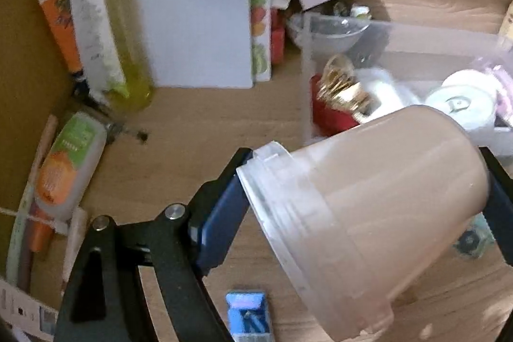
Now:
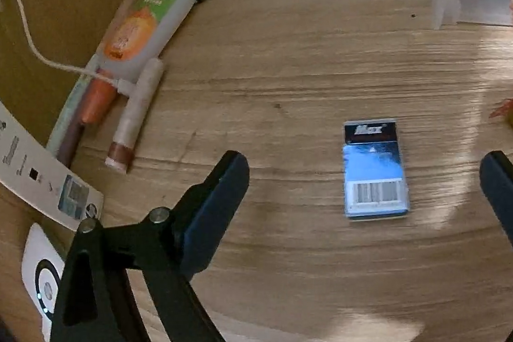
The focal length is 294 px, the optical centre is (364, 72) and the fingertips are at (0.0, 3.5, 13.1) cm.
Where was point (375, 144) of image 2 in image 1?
[249, 310]
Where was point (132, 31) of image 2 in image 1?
[57, 176]
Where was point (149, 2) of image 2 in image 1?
[66, 145]
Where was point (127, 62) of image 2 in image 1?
[58, 207]
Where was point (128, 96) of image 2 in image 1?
[64, 235]
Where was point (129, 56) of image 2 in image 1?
[58, 201]
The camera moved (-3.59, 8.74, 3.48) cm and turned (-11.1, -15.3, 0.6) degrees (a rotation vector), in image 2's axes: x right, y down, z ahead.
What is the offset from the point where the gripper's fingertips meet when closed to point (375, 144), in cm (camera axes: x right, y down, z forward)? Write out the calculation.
Same point in image 1: (249, 310)
Lens distortion: too large to triangulate
Depth ≈ 13.4 cm
Right of the camera ≈ 0.6 cm
Down from the camera ≈ 3.4 cm
Offset = (right, down, depth) - fingertips = (0.6, 3.4, 13.4) - (0.0, 3.5, 13.1) = (0.6, -0.1, 0.3) cm
Is that point where the fingertips would close? yes
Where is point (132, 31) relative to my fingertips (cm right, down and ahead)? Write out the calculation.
Same point in image 1: (57, 176)
Lens distortion: too large to triangulate
Depth ≈ 16.9 cm
Right of the camera ≈ -17.4 cm
Down from the camera ≈ -3.1 cm
Offset = (right, down, depth) - fingertips = (-17.4, -3.1, 16.9) - (0.0, 3.5, 13.1) = (-17.4, -6.6, 3.8) cm
Is that point where the fingertips would close? no
